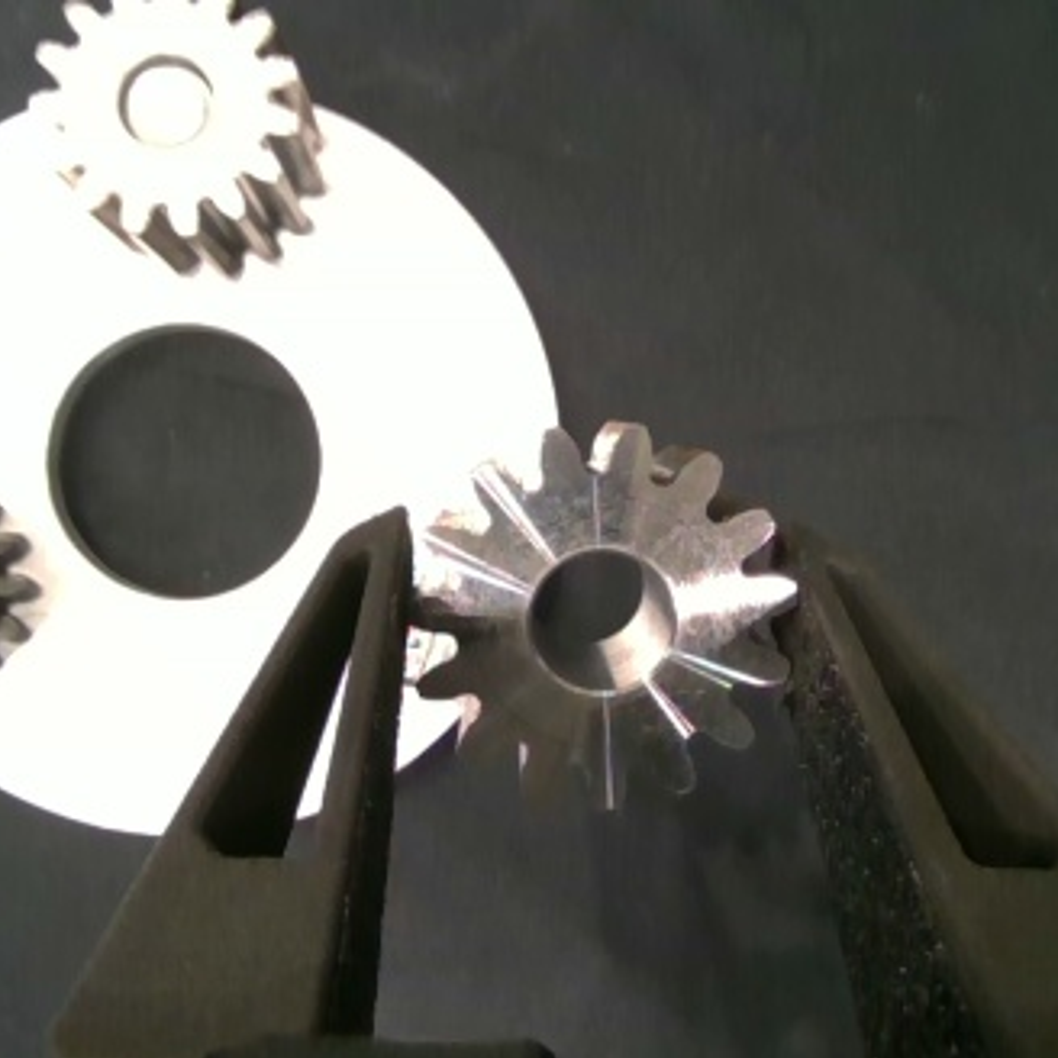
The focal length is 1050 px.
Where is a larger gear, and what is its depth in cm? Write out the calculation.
Pixel: (549, 627)
Edge pixels: (608, 427), (608, 808)
Size in pixels = 808 - 427 = 381 px
True size ~ 4.1 cm
Distance from the camera = focal length * true size / size in pixels = 1050 * 4.1 / 381 = 11.3 cm
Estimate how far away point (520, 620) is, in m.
0.112
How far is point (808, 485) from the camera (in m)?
0.206
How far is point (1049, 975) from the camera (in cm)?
6.9
